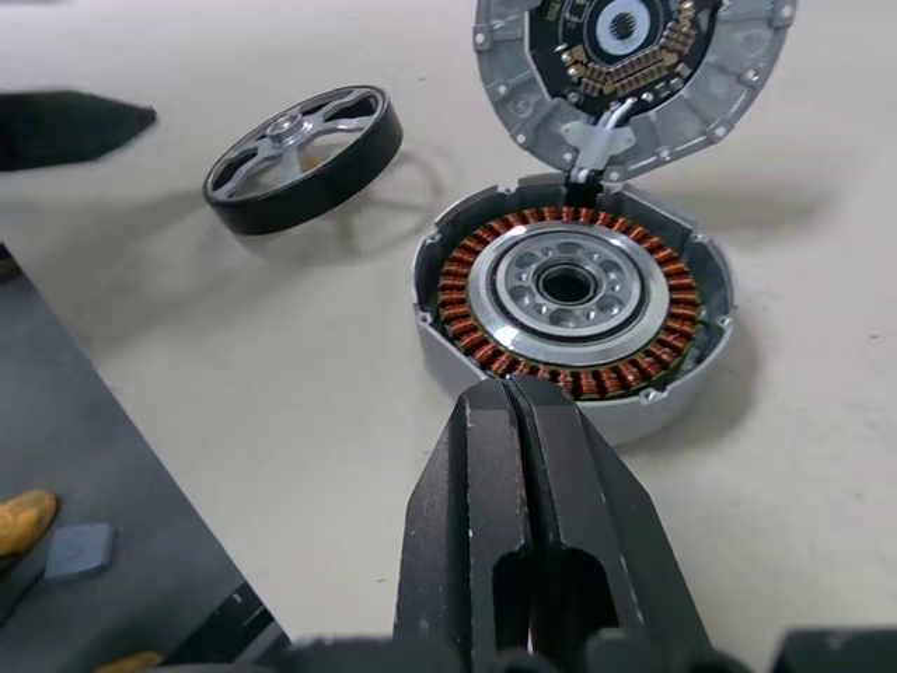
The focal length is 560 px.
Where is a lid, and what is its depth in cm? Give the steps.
Location: (611, 87)
Opposite edges: (487, 91), (758, 91)
Size in the image = 758 - 487 = 271 px
Physical size ≈ 8.4 cm
Distance from the camera = focal length × physical size / size in the image = 560 × 8.4 / 271 = 17.4 cm
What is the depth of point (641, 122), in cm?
17.7
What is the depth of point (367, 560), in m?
0.140
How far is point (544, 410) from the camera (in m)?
0.082
